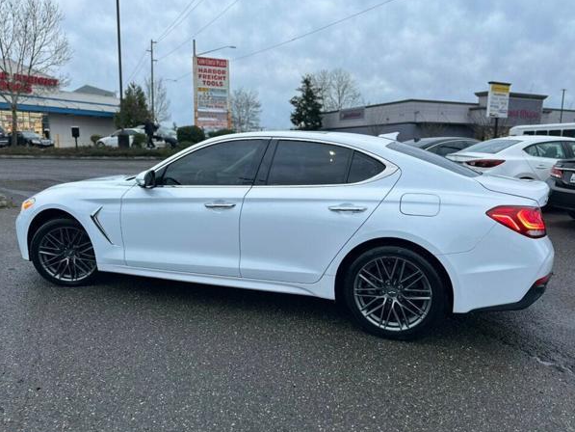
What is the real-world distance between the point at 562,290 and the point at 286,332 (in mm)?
2991

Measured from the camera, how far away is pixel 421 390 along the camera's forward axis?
2734 millimetres

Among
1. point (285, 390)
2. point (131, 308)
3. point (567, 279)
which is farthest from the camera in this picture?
point (567, 279)

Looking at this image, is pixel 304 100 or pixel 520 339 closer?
pixel 520 339

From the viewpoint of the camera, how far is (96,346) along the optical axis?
126 inches

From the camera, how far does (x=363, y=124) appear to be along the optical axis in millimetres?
50240

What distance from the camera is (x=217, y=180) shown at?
12.5 feet

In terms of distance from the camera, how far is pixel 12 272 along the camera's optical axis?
481 centimetres

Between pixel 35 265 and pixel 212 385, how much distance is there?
107 inches

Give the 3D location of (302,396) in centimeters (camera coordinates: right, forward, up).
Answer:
(9, 265, -110)

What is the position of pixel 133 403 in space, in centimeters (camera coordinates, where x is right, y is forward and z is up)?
(-91, 257, -111)

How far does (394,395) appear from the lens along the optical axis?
2675 millimetres

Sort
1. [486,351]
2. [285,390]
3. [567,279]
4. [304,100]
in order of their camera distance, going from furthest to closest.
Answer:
[304,100] > [567,279] > [486,351] > [285,390]

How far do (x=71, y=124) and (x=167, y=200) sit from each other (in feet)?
160

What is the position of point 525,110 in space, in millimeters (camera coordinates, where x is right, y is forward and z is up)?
(24928, 45051, 11058)

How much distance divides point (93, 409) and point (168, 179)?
2.04 m

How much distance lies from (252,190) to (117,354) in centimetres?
160

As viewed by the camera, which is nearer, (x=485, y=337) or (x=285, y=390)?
(x=285, y=390)

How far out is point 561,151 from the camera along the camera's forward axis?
8550 mm

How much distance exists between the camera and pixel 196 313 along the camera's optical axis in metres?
3.79

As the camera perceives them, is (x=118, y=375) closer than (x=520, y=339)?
Yes

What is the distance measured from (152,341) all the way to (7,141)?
34659 mm

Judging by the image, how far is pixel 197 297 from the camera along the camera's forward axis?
4178mm
